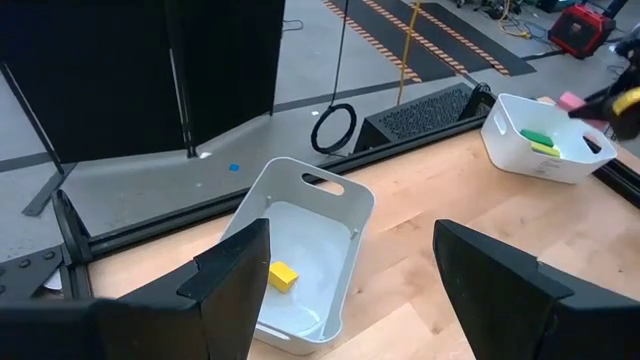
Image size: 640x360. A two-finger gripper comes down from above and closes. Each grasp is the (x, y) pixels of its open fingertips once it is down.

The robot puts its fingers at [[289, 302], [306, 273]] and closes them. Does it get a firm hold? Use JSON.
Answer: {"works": false, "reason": "slips"}

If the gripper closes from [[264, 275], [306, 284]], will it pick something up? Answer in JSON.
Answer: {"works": true}

